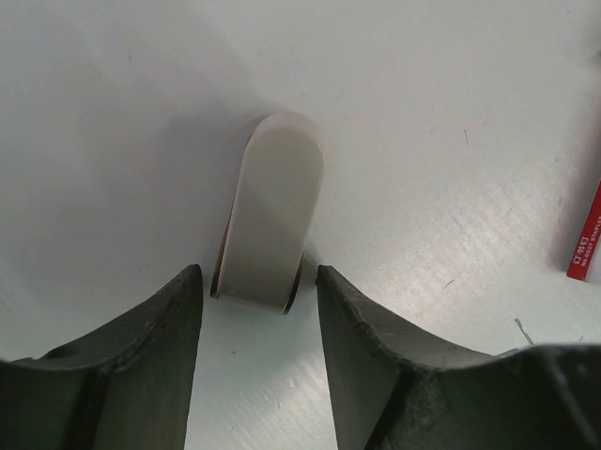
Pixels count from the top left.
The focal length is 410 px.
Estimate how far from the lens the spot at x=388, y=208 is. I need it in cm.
approx. 15.5 cm
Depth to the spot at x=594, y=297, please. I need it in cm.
approx. 16.6 cm
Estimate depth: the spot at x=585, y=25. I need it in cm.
approx. 15.5 cm
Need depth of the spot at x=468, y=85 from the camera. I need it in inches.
approx. 6.0 in
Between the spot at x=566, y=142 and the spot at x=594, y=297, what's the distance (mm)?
approx. 61 mm
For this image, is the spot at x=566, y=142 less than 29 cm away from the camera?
yes
